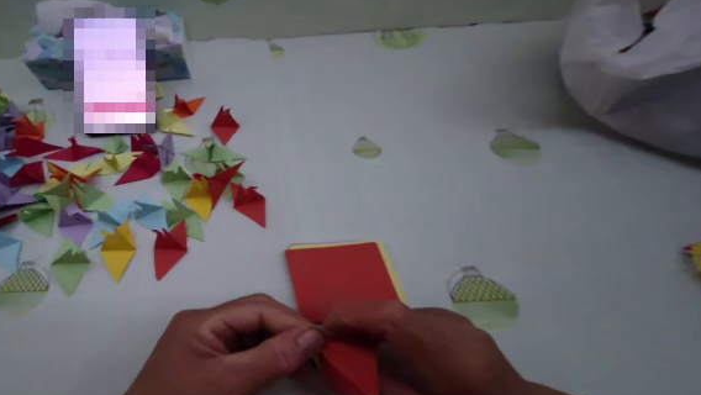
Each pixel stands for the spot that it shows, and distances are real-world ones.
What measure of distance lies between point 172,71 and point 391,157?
0.273 m

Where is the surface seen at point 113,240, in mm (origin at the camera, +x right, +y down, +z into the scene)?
(-184, 46, 267)

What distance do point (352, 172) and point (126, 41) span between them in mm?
306

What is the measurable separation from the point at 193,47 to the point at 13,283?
414mm

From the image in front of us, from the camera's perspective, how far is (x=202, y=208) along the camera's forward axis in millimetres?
312

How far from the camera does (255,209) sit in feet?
1.052

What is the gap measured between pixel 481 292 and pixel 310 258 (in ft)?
0.408

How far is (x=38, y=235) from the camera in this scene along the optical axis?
26.7 cm

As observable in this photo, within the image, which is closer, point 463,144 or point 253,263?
point 253,263

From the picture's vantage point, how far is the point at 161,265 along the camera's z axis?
0.905ft

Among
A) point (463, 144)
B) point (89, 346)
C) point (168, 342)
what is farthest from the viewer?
point (463, 144)

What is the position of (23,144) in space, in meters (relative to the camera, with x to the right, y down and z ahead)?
(-0.323, -0.071, 0.310)

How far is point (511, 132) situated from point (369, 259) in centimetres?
23.7

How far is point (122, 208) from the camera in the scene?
0.297m

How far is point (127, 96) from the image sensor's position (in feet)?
1.203

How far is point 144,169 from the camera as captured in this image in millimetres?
326

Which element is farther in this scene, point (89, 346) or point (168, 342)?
point (89, 346)

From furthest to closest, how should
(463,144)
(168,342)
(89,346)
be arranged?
(463,144)
(89,346)
(168,342)

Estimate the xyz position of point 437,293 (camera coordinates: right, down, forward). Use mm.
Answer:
(58, 92, 315)

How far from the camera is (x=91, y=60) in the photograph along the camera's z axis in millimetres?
361

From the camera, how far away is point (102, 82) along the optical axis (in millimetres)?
364

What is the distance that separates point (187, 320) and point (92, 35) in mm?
413
